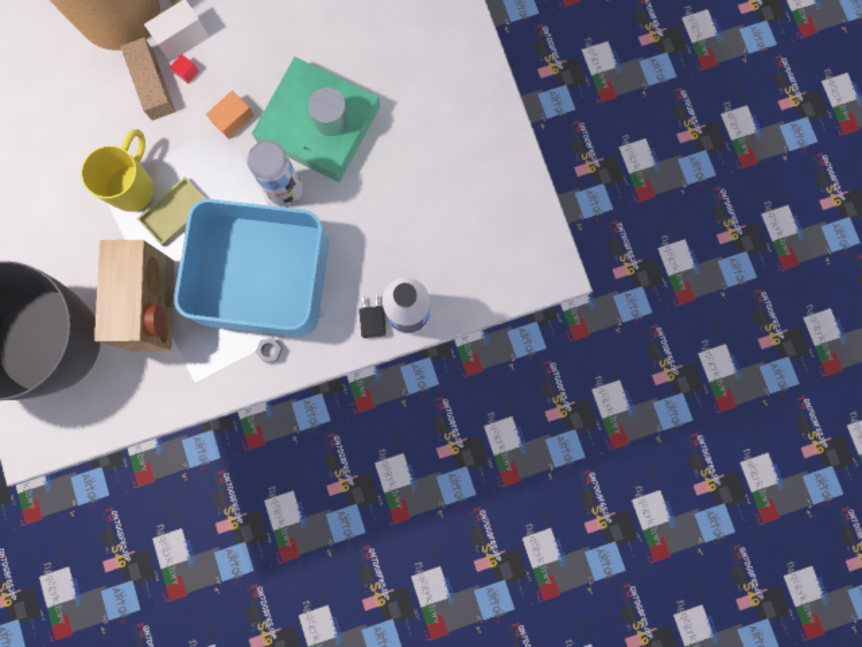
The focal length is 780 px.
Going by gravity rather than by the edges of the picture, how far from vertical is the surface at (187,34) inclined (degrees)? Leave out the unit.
1
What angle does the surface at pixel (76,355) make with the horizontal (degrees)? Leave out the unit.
85
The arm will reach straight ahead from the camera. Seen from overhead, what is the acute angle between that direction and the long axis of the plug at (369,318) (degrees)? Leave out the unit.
5
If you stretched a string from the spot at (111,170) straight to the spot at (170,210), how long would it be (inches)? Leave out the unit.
4
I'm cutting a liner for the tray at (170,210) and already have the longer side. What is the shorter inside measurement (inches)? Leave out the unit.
2
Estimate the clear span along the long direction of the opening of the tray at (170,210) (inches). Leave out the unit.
3
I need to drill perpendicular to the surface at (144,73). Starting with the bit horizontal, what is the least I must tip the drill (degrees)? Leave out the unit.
90
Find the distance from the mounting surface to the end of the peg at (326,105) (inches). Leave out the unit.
2
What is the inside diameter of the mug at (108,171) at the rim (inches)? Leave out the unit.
3
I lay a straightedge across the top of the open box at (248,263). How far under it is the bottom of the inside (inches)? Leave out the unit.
3
